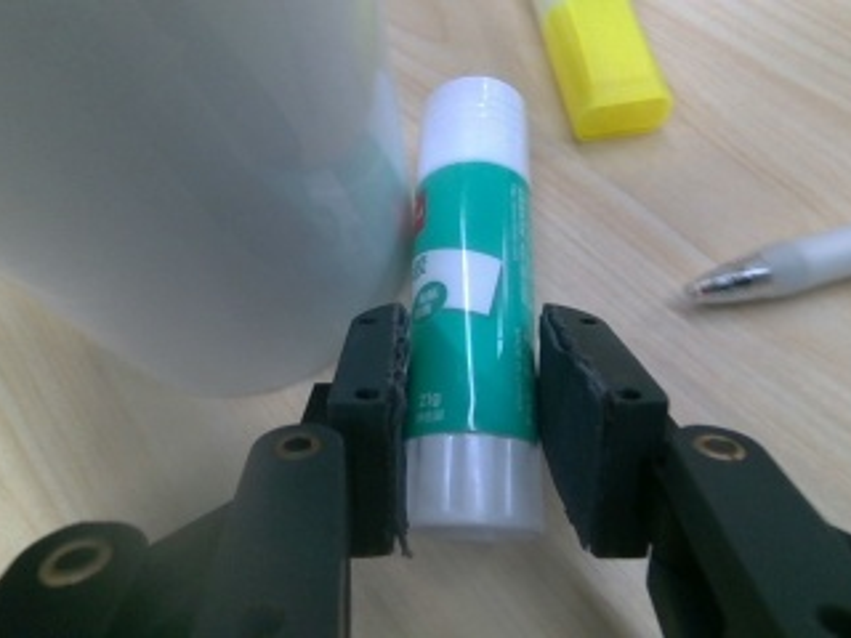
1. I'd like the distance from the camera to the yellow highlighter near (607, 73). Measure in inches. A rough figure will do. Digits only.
6
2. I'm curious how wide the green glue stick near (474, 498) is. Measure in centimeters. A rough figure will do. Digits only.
2
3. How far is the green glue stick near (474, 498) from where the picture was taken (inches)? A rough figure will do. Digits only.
3
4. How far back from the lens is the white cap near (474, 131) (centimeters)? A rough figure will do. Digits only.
11
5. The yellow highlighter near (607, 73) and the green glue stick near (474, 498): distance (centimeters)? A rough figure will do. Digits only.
11
